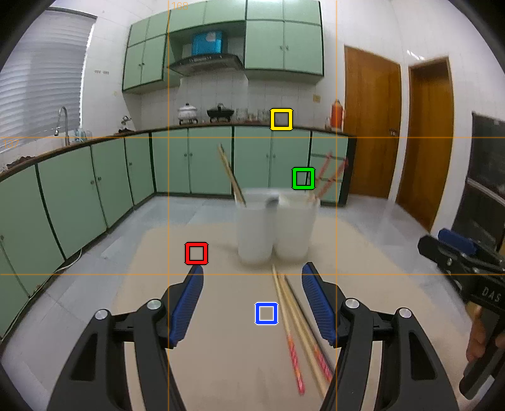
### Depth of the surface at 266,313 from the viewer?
The distance between the camera and the surface at 266,313 comes out to 260 mm.

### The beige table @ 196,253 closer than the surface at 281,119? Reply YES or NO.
YES

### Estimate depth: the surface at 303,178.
Seen from the camera, the surface at 303,178 lies at a depth of 1819 mm.

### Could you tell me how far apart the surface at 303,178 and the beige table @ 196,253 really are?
Measured in 3D, the distance from the surface at 303,178 to the beige table @ 196,253 is 1625 mm.

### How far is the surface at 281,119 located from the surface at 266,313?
The surface at 281,119 and the surface at 266,313 are 2237 mm apart.

